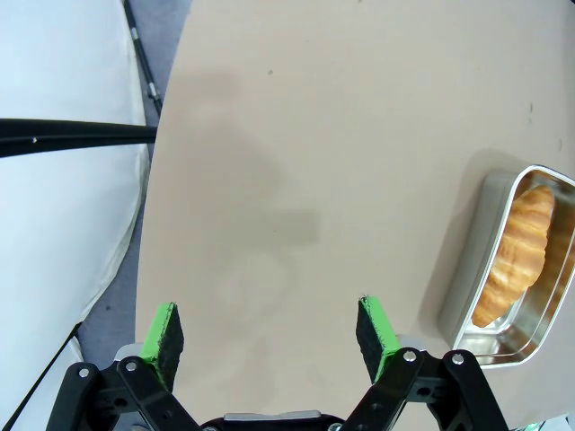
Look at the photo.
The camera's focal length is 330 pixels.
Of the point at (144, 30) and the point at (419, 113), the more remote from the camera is the point at (144, 30).
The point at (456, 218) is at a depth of 10.4 inches.
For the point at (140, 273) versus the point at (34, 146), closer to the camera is the point at (140, 273).
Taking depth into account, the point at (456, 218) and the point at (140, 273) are 11.2 inches apart.
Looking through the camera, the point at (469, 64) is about 9.0 inches away.
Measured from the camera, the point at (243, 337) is 11.2 inches away.
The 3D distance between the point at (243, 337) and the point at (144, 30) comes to 47.6 inches.
